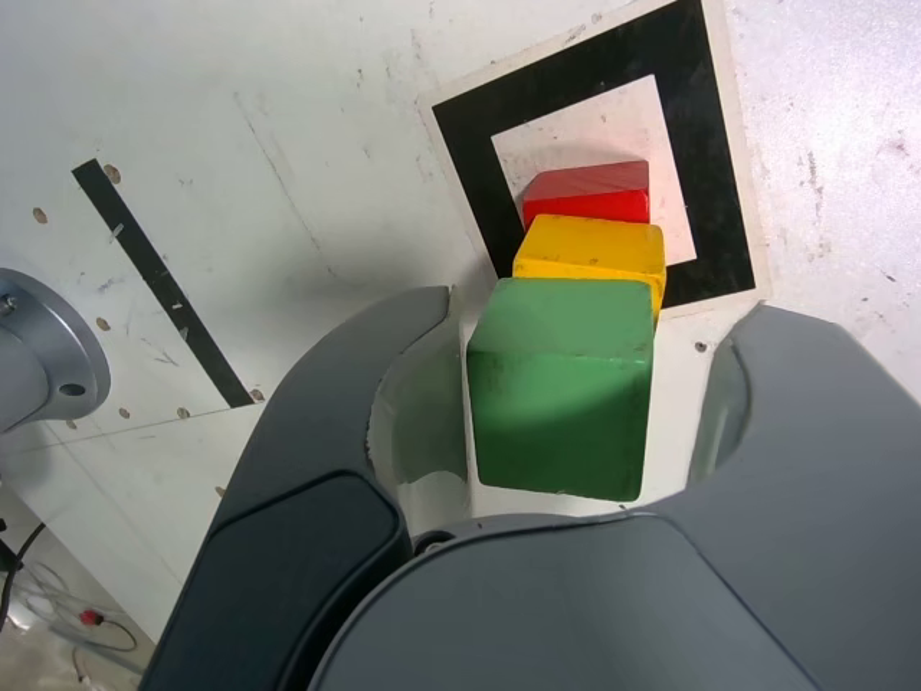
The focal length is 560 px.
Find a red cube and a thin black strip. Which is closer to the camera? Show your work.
Red cube: at (612, 190), depth ≈ 17.8 cm
Thin black strip: at (107, 200), depth ≈ 28.4 cm
Depths: 17.8 < 28.4
Closer to the camera: red cube
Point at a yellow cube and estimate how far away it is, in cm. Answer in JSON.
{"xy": [564, 245], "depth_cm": 16.2}
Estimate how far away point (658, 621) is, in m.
0.05
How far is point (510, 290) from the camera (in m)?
0.14
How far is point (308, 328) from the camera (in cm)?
29.0
